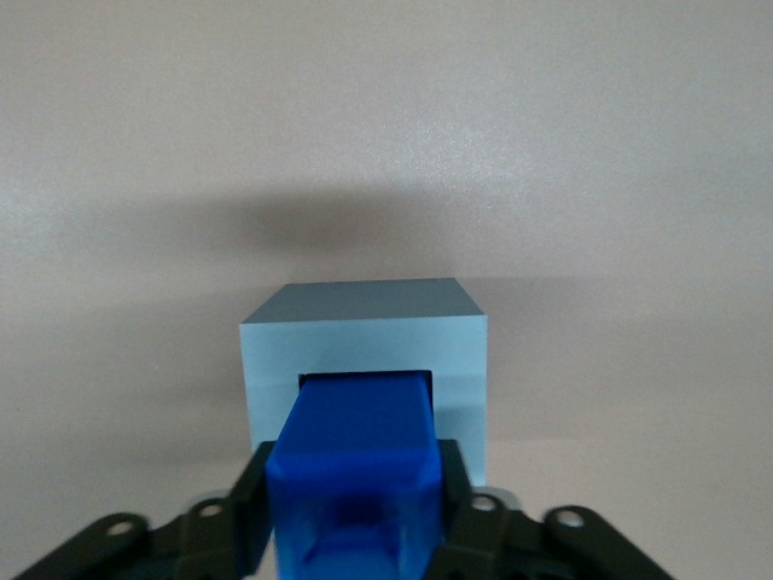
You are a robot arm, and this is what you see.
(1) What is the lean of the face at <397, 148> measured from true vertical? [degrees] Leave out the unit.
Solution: 90
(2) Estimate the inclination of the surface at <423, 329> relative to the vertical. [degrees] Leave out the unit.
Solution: 85
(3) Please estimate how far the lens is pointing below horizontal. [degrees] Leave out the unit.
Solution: 79
